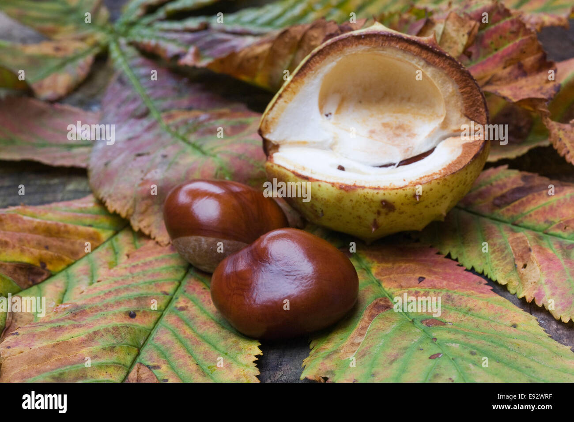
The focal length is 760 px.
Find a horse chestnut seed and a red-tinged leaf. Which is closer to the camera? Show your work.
Horse chestnut seed: at (284, 285), depth ≈ 15.7 cm
Red-tinged leaf: at (168, 141), depth ≈ 22.0 cm
Depths: 15.7 < 22.0
Answer: horse chestnut seed
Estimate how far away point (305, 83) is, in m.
0.189
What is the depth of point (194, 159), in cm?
20.9
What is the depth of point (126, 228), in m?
0.208
